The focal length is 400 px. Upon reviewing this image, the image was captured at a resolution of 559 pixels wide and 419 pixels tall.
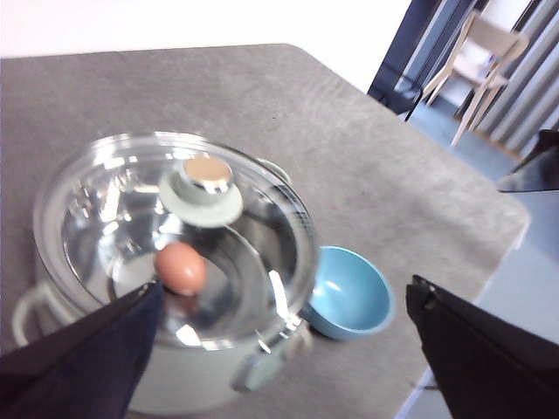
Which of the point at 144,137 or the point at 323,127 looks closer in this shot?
the point at 144,137

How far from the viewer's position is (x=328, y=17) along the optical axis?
3.980ft

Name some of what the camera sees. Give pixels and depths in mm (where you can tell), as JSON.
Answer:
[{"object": "brown egg", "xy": [181, 268], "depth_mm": 379}, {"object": "steamer", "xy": [202, 384], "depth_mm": 307}, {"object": "chair", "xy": [486, 35]}]

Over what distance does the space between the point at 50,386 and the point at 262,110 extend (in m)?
0.770

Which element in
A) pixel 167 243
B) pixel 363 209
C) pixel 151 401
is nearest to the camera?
pixel 151 401

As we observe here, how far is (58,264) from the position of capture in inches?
11.16

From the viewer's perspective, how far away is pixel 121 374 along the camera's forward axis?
103 mm

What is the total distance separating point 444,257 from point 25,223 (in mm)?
595

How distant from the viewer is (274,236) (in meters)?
0.419

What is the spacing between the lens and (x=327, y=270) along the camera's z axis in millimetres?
511

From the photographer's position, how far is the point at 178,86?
77.5cm

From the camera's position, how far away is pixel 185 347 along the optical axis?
27.1 cm

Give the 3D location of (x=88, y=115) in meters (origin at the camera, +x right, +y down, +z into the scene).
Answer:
(-0.311, -0.149, 0.627)

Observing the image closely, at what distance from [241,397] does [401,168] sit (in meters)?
0.578

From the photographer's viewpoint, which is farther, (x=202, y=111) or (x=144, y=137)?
(x=202, y=111)

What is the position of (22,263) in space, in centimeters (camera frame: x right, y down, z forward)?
(-28.2, 5.7, 42.6)

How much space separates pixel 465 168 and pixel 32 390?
3.121 feet

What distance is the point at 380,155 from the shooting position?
0.828 meters
